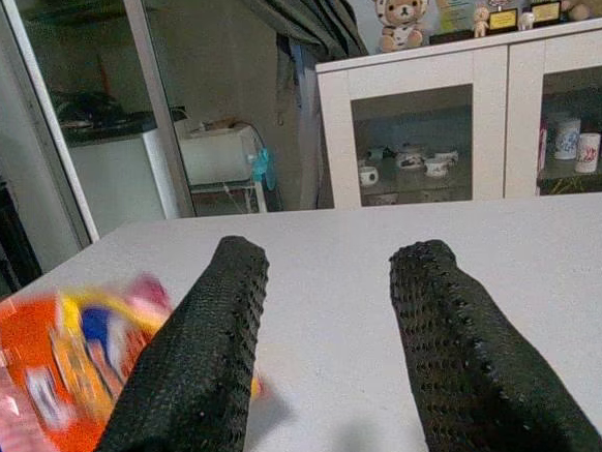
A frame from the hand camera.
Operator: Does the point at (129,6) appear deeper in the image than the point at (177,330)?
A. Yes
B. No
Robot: A. Yes
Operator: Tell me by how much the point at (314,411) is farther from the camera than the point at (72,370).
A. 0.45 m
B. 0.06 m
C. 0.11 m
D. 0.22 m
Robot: B. 0.06 m
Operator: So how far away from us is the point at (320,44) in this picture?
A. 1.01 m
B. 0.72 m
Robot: A. 1.01 m
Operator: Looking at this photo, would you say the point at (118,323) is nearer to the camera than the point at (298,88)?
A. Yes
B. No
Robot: A. Yes
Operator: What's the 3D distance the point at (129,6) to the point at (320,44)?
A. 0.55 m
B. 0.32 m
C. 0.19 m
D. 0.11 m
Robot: A. 0.55 m
